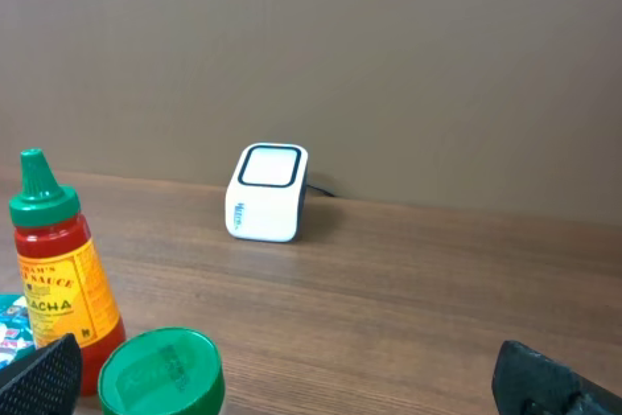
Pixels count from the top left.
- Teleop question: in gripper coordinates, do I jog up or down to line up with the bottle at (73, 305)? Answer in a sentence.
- Move the gripper down.
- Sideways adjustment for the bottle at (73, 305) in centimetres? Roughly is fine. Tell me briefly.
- Estimate: 14 centimetres to the left.
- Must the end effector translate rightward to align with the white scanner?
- Nope
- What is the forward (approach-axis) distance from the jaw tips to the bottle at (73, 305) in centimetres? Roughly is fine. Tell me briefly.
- 16 centimetres forward.
